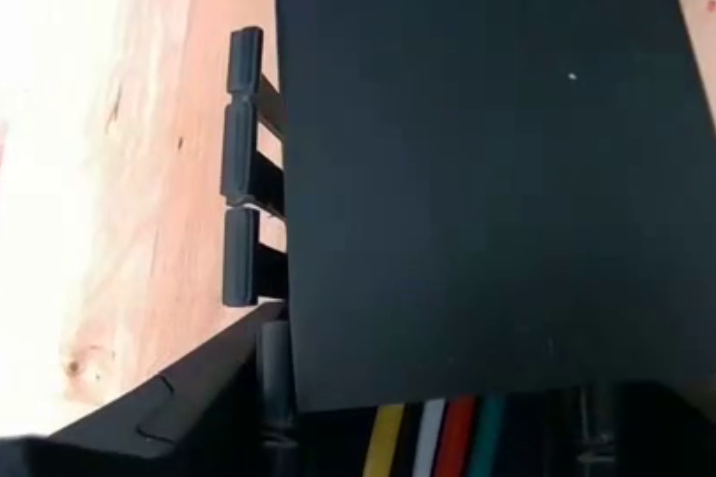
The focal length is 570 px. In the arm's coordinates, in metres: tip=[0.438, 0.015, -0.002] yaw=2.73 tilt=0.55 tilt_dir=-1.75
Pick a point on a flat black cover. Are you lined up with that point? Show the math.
Flat black cover: at (497, 159)
Going straight down, the gripper lands at: (430, 334)
Error right in the image ≈ 0.011 m
Error up in the image ≈ 0.021 m
Image right, in the arm's axes = (cos(yaw), sin(yaw)) = (cos(2.73), sin(2.73)) = (-0.916, 0.400)
Image up, in the arm's axes = (-sin(yaw), cos(yaw)) = (-0.400, -0.916)
Move = error right · image right + error up · image up = 0.011 · (-0.916, 0.400) + 0.021 · (-0.400, -0.916) = (-0.018, -0.015) m
Goal = tip + move = (0.438, 0.015) + (-0.018, -0.015) = (0.420, 0.000) m
Length of the move = √((-0.018)² + (-0.015)²) = 0.023 m
Lined up (within 0.02 m)? 0.023 ≥ 0.02, so no
